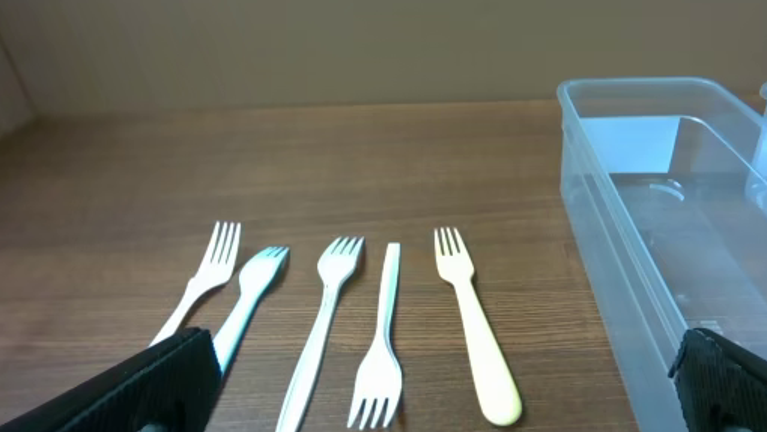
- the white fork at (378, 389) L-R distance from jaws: 4.1 cm to the left
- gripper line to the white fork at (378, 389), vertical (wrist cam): 15.6 cm down
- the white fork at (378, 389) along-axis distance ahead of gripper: 12.4 cm
